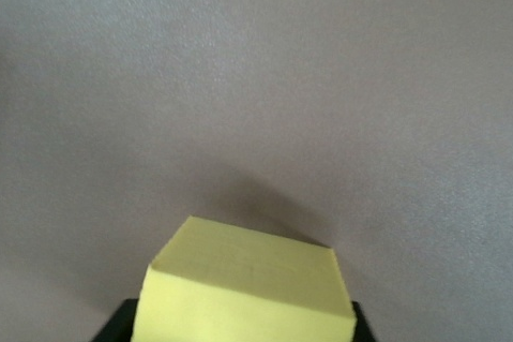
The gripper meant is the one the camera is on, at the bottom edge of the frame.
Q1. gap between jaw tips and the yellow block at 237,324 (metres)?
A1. ~0.049 metres

